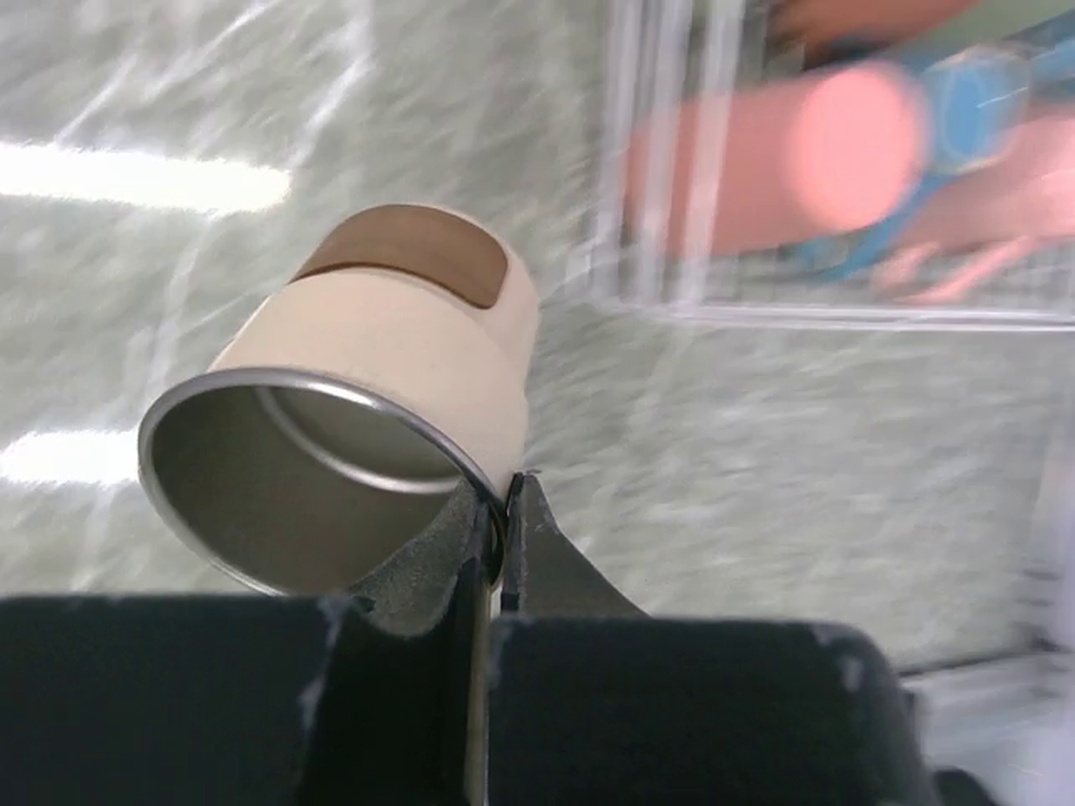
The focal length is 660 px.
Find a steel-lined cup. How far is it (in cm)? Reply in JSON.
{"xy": [367, 395], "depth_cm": 11.0}
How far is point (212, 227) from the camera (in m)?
0.347
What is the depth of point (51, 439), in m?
0.346
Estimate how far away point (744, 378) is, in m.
0.472
